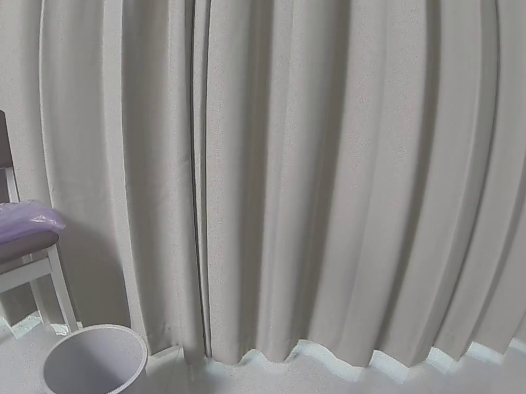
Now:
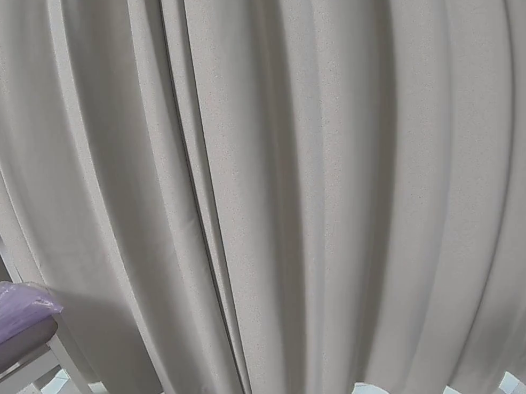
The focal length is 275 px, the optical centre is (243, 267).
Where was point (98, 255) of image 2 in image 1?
[102, 192]
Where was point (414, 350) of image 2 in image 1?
[348, 304]
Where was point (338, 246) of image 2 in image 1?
[289, 199]
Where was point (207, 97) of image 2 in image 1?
[212, 80]
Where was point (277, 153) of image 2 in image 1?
[253, 127]
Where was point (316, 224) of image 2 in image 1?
[275, 184]
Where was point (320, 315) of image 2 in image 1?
[272, 260]
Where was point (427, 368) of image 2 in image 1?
[358, 323]
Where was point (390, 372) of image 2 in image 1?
[329, 329]
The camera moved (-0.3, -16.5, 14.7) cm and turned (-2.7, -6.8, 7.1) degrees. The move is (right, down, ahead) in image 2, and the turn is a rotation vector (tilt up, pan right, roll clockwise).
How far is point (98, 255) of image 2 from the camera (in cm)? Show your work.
Same point in image 1: (102, 192)
Lens distortion: too large to triangulate
Depth by eye ≈ 56.6 cm
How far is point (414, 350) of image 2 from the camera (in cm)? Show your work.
Same point in image 1: (348, 304)
Lens distortion: too large to triangulate
Depth by eye ≈ 56.1 cm
